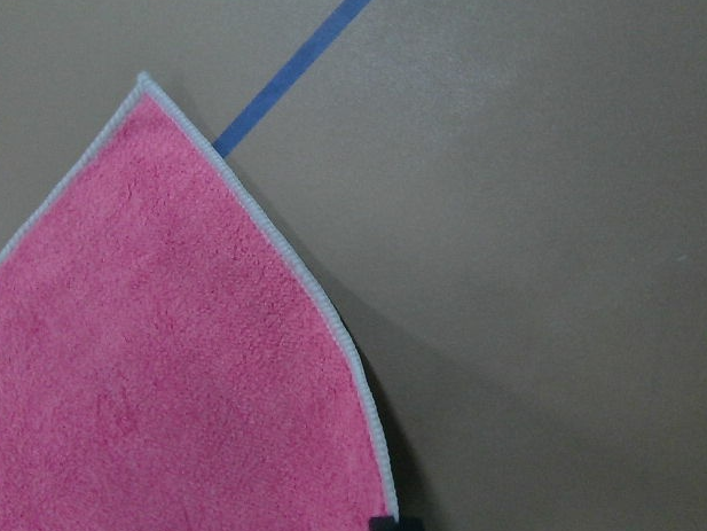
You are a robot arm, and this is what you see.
Judging by eye, the spot at column 468, row 80 is 21.2 centimeters from the camera.
Along the camera's viewing axis, the spot at column 524, row 301 is 19.6 centimeters out.
The spot at column 230, row 215 sits 24.0 centimeters from the camera.
The 3D distance between the spot at column 468, row 80 and the spot at column 95, row 450 comes to 23.5 centimeters.
